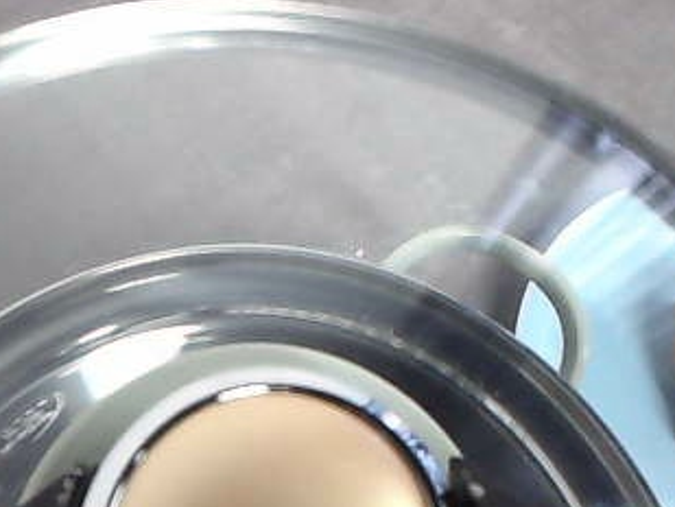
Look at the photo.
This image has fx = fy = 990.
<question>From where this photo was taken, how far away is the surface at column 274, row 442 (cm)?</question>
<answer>10.9 cm</answer>
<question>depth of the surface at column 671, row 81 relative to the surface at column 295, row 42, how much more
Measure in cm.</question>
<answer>29.4 cm</answer>
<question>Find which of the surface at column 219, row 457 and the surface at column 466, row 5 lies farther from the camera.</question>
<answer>the surface at column 466, row 5</answer>
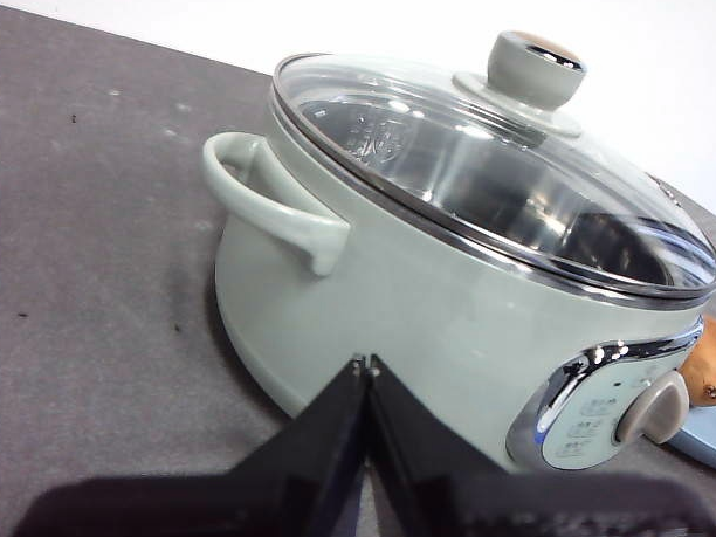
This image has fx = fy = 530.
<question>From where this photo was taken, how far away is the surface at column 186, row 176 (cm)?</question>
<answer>43.2 cm</answer>
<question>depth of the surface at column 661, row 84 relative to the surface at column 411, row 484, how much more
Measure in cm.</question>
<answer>84.3 cm</answer>
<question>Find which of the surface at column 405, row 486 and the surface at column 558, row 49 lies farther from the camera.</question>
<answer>the surface at column 558, row 49</answer>
